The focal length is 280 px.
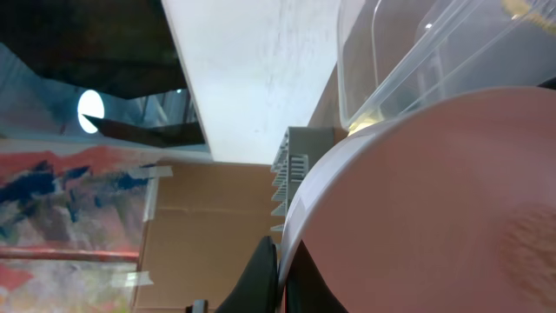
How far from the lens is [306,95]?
0.77 metres

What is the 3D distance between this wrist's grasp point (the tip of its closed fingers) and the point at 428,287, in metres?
0.09

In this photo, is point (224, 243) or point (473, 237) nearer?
point (473, 237)

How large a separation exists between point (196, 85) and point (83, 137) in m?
0.86

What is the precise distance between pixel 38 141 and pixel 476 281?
162.8 centimetres

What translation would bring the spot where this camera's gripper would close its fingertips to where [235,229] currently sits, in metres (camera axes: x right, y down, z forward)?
(-0.168, 0.281, 1.100)

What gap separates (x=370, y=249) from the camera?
0.13m

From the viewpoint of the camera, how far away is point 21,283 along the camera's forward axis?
3.460 ft

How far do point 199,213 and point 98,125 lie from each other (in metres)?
0.63

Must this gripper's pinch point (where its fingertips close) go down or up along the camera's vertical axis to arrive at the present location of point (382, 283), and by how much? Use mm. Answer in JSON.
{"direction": "down", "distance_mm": 24}

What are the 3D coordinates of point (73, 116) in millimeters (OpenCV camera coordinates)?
(-950, -184, 1313)

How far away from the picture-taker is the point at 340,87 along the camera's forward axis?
251 mm

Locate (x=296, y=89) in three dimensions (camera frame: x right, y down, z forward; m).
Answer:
(0.056, -0.175, 0.746)

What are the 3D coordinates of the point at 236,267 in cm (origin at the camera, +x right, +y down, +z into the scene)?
(-15.7, 45.4, 113.9)

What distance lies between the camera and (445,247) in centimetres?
13.1

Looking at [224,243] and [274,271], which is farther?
[224,243]

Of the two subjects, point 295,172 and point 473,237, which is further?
point 295,172

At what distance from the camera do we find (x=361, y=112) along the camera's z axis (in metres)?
0.21

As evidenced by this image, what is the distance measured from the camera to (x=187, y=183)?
1252 mm

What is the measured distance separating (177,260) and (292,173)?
78.6 centimetres

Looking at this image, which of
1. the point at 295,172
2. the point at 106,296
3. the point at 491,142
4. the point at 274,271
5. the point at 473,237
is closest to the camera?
the point at 274,271

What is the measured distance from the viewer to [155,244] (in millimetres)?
1147

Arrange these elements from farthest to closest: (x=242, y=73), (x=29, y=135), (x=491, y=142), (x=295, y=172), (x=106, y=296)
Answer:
(x=29, y=135) > (x=106, y=296) > (x=242, y=73) > (x=295, y=172) > (x=491, y=142)

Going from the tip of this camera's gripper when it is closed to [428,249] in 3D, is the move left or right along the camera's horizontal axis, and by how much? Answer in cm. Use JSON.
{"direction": "right", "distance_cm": 7.2}

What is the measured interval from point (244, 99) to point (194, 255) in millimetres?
703

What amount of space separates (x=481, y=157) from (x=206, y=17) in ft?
1.81

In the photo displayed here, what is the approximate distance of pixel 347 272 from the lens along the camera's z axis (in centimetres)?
12.5
